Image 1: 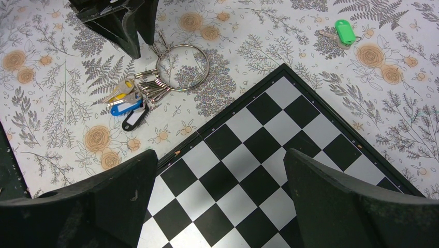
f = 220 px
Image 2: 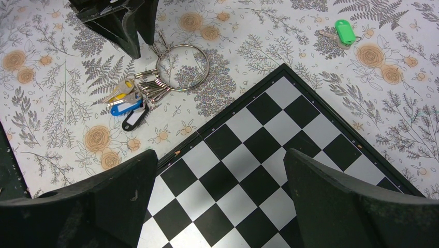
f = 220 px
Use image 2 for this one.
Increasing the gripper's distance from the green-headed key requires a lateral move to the left.
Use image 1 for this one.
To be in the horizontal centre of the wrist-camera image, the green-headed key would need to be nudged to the left.
